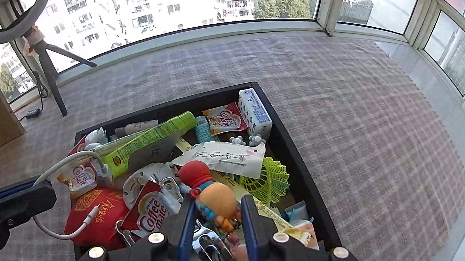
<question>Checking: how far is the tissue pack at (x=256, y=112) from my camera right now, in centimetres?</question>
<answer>27.4 centimetres</answer>
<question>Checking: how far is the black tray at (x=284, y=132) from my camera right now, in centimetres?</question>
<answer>26.5 centimetres</answer>
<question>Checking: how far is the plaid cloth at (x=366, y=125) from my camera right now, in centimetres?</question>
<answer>32.5 centimetres</answer>
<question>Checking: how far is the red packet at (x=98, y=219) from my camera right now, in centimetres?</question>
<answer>18.4 centimetres</answer>
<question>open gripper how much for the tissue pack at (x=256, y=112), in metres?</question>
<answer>0.035 metres</answer>
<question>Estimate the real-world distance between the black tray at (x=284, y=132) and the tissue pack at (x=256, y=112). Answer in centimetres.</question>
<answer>4.7 centimetres</answer>
